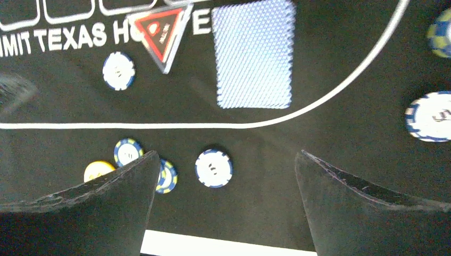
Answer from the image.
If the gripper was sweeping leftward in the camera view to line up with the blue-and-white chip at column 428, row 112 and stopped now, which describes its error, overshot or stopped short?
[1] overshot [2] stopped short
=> 1
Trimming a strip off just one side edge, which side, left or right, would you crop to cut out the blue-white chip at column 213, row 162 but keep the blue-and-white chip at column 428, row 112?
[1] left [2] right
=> 1
